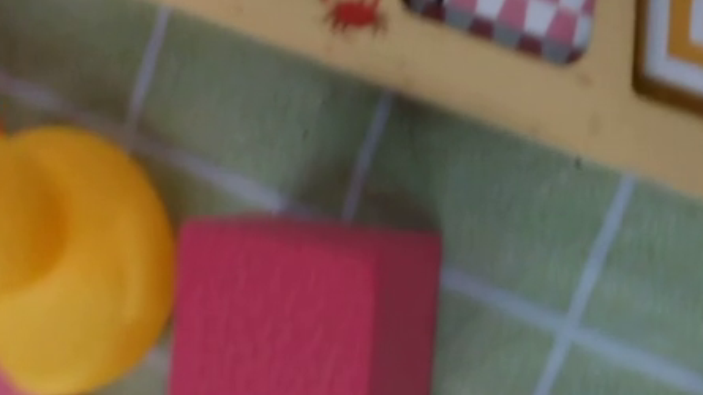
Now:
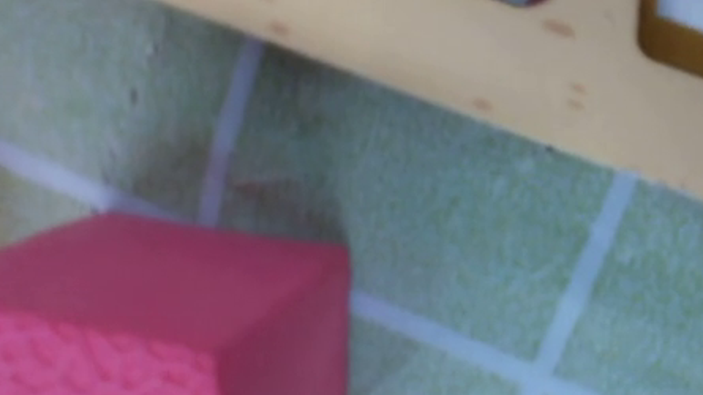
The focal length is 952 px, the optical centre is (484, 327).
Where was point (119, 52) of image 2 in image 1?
[298, 108]
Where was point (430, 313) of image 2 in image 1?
[494, 281]
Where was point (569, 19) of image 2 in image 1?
[590, 74]
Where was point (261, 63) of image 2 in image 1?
[391, 111]
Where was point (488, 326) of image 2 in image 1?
[534, 289]
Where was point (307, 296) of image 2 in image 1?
[415, 249]
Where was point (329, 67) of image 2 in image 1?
[434, 114]
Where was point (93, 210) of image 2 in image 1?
[269, 211]
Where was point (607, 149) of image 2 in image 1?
[614, 157]
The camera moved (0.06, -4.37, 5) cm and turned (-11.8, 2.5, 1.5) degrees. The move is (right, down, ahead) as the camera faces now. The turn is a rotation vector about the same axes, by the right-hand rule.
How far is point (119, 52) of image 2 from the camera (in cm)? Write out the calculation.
Same point in image 1: (298, 108)
Lens distortion: small
With the camera's turn undone = (298, 108) rotated by (11.8, -2.5, -1.5) degrees = (230, -109)
Parallax in y = -109 − 52 = -161 px
Pixels from centre = -109 − 327 = -436 px
Depth = (focal length × move down − pixels from centre × move ahead) ÷ parallax = (952 × (-4.37) − (-436) × 5) ÷ (-161) = (-4160.24 − (-2180)) ÷ (-161) = -1980.24 ÷ (-161) = 12.3 cm
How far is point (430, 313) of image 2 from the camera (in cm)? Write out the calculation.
Same point in image 1: (494, 281)
Lens distortion: small
With the camera's turn undone = (494, 281) rotated by (11.8, -2.5, -1.5) degrees = (448, 80)
Parallax in y = 80 − 313 = -233 px
Pixels from centre = 80 − 327 = -247 px
Depth = (focal length × move down − pixels from centre × move ahead) ÷ parallax = (952 × (-4.37) − (-247) × 5) ÷ (-233) = (-4160.24 − (-1235)) ÷ (-233) = -2925.24 ÷ (-233) = 12.6 cm
